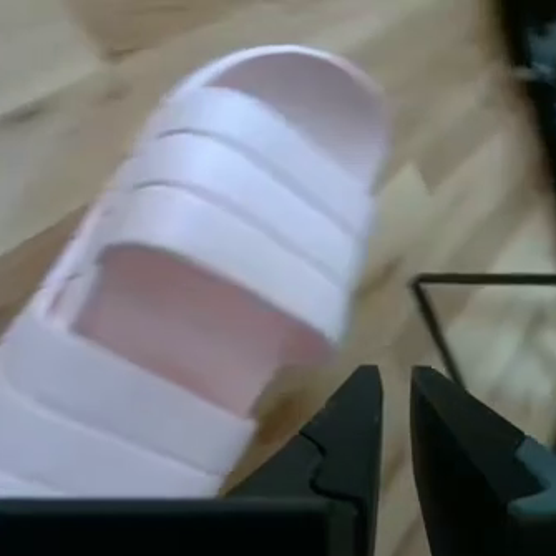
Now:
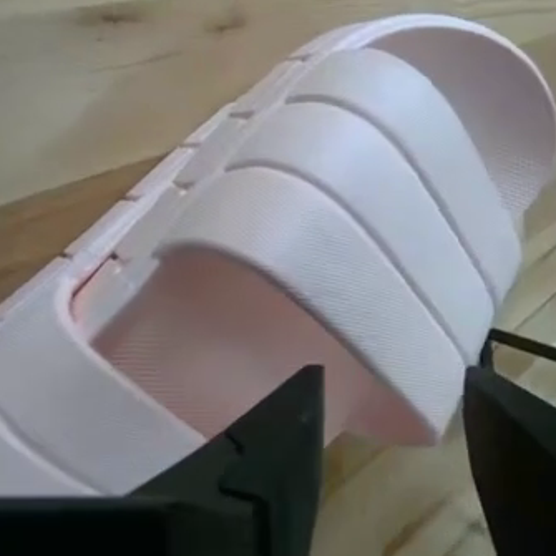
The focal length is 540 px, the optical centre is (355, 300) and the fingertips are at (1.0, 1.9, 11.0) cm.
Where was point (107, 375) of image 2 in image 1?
[88, 349]
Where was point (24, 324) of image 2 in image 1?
[21, 334]
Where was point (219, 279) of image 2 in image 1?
[146, 266]
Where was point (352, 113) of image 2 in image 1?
[199, 135]
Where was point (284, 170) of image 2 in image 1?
[166, 184]
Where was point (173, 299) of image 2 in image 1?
[119, 289]
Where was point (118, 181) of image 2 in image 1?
[64, 229]
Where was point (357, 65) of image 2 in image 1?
[192, 102]
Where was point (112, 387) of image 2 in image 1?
[95, 357]
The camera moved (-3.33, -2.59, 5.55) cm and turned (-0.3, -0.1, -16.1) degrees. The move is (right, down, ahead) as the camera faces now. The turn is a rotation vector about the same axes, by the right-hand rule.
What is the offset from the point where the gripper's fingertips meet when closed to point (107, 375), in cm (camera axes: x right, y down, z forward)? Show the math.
Same point in image 1: (88, 349)
Lens distortion: small
With the camera's turn undone = (88, 349) rotated by (0.3, 0.1, 16.1) degrees = (86, 270)
Disparity in y = 270 - 375 = -105 px
Pixels from centre = 270 - 300 = -30 px
Depth = (focal length · move down - pixels from centre · move ahead) / disparity = (540 · (-2.59) - (-30) · 5.55) / (-105) = (-1398.6 - (-166.5)) / (-105) = -1232.1 / (-105) = 11.7 cm
Right of the camera = (x - centre x) · depth / focal length = (107 - 355) · 11.7 / 540 = -5.4 cm
Down from the camera = (y - centre y) · depth / focal length = (375 - 300) · 11.7 / 540 = 1.6 cm
Offset = (right, down, depth) - fingertips = (-5.4, 1.6, 11.7) - (1.0, 1.9, 11.0) = (-6.4, -0.3, 0.7) cm
Between the fingers? no
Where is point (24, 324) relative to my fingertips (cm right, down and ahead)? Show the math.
Same point in image 1: (21, 334)
Lens distortion: small
With the camera's turn undone = (21, 334) rotated by (0.3, 0.1, 16.1) degrees = (26, 237)
Disparity in y = 237 - 324 = -87 px
Pixels from centre = 237 - 300 = -63 px
Depth = (focal length · move down - pixels from centre · move ahead) / disparity = (540 · (-2.59) - (-63) · 5.55) / (-87) = (-1398.6 - (-349.65)) / (-87) = -1048.95 / (-87) = 12.1 cm
Right of the camera = (x - centre x) · depth / focal length = (24 - 355) · 12.1 / 540 = -7.4 cm
Down from the camera = (y - centre y) · depth / focal length = (324 - 300) · 12.1 / 540 = 0.5 cm
Offset = (right, down, depth) - fingertips = (-7.4, 0.5, 12.1) - (1.0, 1.9, 11.0) = (-8.4, -1.4, 1.1) cm
Between the fingers? no
